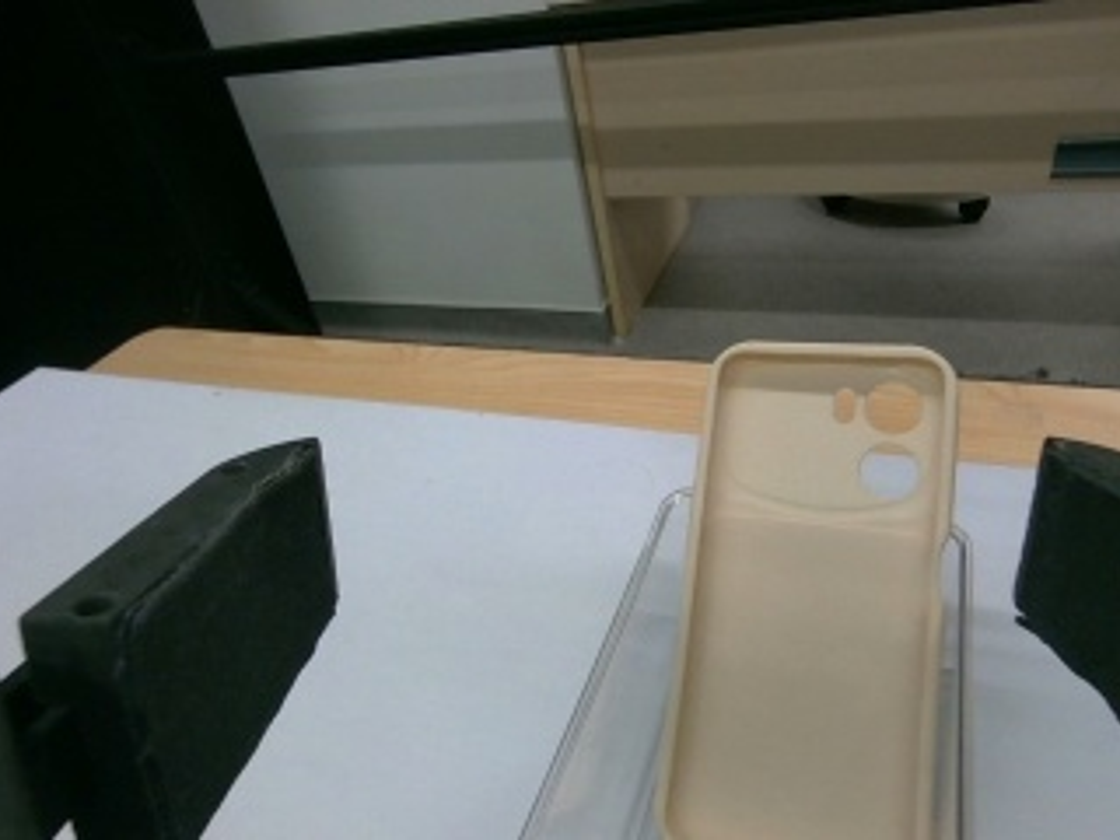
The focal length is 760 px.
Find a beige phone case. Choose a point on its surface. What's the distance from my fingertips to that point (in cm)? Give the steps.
Where the fingertips would meet: at (667, 463), depth ≈ 11.2 cm
Beige phone case: at (796, 747), depth ≈ 23.1 cm
Ahead = object depth − fingertip depth = 23.1 − 11.2 = 11.9 cm
Right of the fingertips ≈ 4.9 cm
Down from the fingertips ≈ 9.4 cm
Total distance = √(ahead² + right² + down²) = √(11.9² + 4.9² + 9.4²) = 15.9 cm
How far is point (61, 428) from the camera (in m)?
0.518
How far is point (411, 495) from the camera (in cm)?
40.5
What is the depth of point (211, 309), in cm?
151.1
